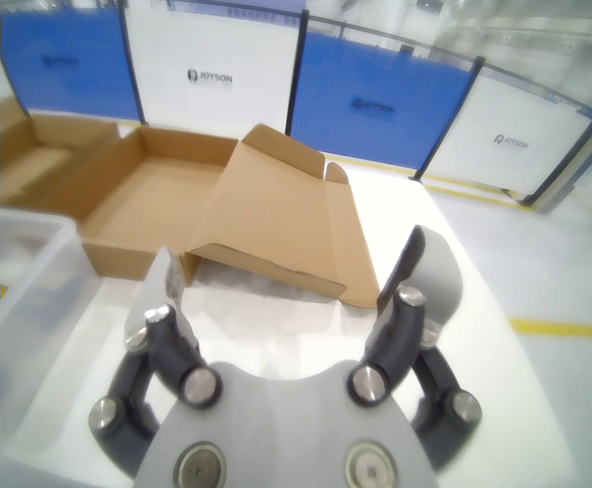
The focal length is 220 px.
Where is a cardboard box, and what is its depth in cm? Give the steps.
Position in the image: (253, 204)
Edges: (58, 185), (358, 221)
Span in pixels = sqrt((358 - 58)^2 + (221 - 185)^2) = 302 px
Real span ≈ 48.9 cm
Depth = focal length * real span / span in pixels = 220 * 48.9 / 302 = 35.6 cm
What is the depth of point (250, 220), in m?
0.320
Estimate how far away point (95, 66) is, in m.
1.893
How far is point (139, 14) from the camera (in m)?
1.644
